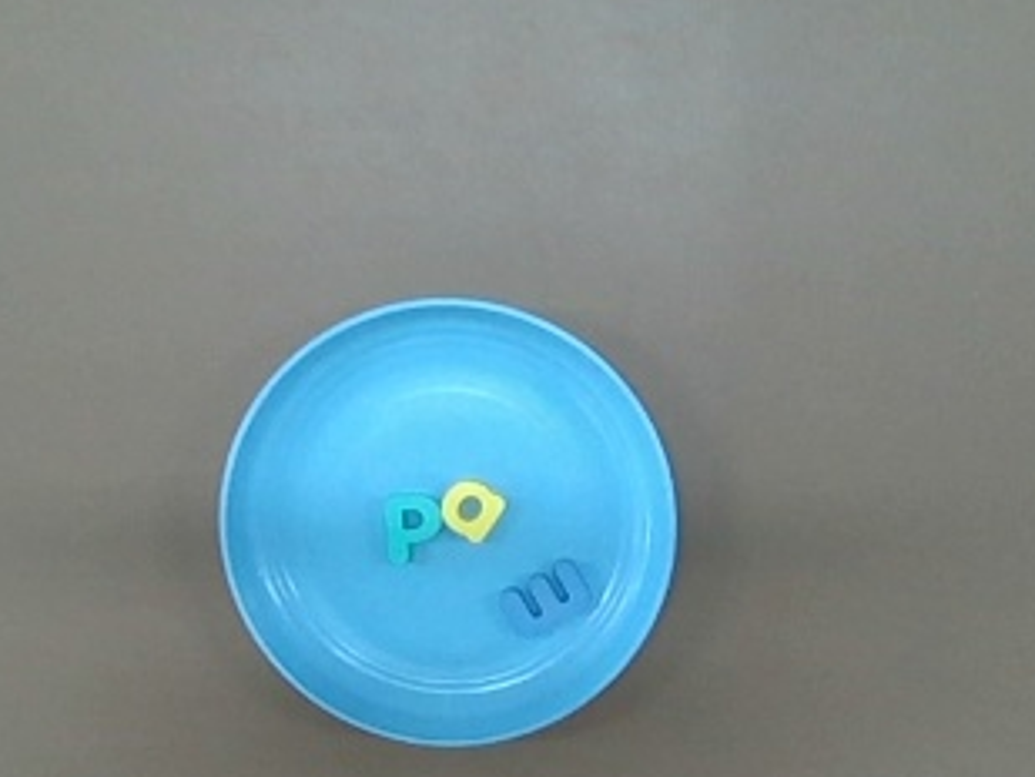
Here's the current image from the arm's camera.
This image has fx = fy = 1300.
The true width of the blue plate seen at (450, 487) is 0.20 m.
